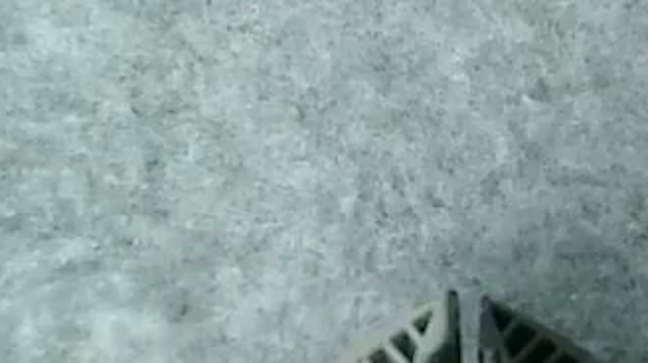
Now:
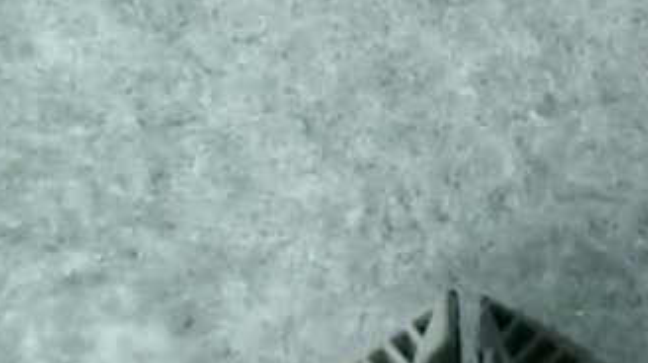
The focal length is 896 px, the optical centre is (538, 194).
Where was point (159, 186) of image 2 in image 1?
[153, 174]
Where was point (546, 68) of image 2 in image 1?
[538, 53]
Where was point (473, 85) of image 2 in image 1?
[465, 71]
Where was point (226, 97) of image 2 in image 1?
[219, 85]
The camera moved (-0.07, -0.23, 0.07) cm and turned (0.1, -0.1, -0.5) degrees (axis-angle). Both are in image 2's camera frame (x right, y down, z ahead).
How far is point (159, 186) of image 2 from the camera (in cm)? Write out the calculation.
Same point in image 1: (153, 174)
Lens distortion: small
Without the rotation = (153, 174) rotated by (-0.1, 0.1, 0.5) degrees = (155, 172)
Parallax in y = 172 - 186 = -14 px
Pixels from centre = 172 - 194 = -22 px
Depth = (focal length * move down - pixels from centre * move ahead) / parallax = (896 * (-0.23) - (-22) * 0.07) / (-14) = (-206.08 - (-1.54)) / (-14) = -204.54 / (-14) = 14.6 cm
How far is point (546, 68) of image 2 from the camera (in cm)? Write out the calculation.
Same point in image 1: (538, 53)
Lens distortion: small
Without the rotation = (538, 53) rotated by (-0.1, 0.1, 0.5) degrees = (541, 55)
Parallax in y = 55 - 68 = -13 px
Pixels from centre = 55 - 194 = -139 px
Depth = (focal length * move down - pixels from centre * move ahead) / parallax = (896 * (-0.23) - (-139) * 0.07) / (-13) = (-206.08 - (-9.73)) / (-13) = -196.35 / (-13) = 15.1 cm
